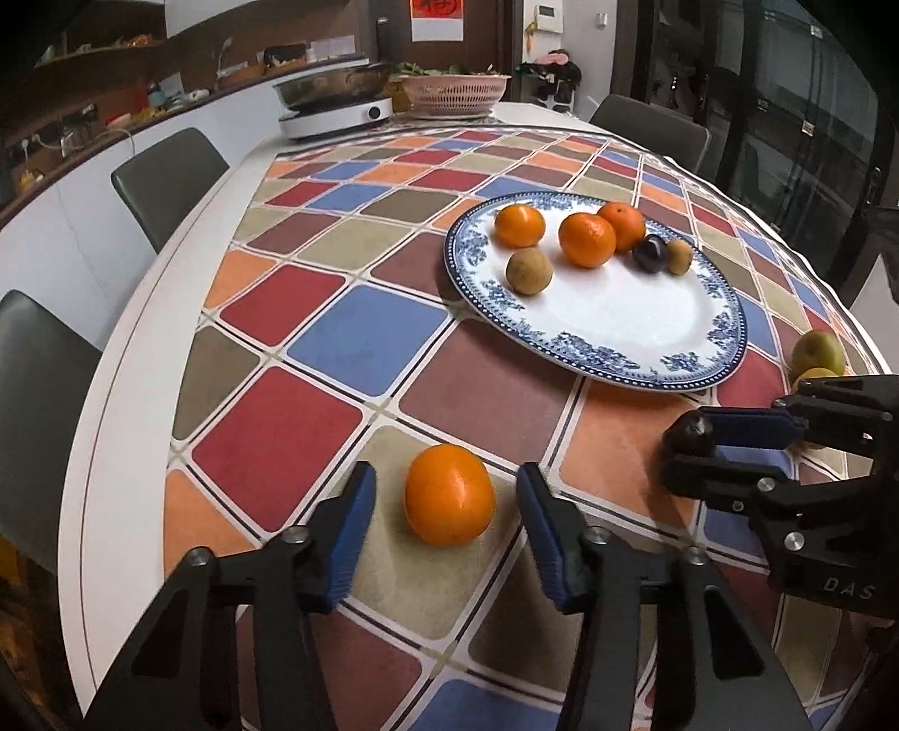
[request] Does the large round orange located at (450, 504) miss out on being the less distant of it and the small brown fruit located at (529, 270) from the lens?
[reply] No.
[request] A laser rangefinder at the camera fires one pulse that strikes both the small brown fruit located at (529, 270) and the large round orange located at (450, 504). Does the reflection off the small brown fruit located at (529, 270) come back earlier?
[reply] No.
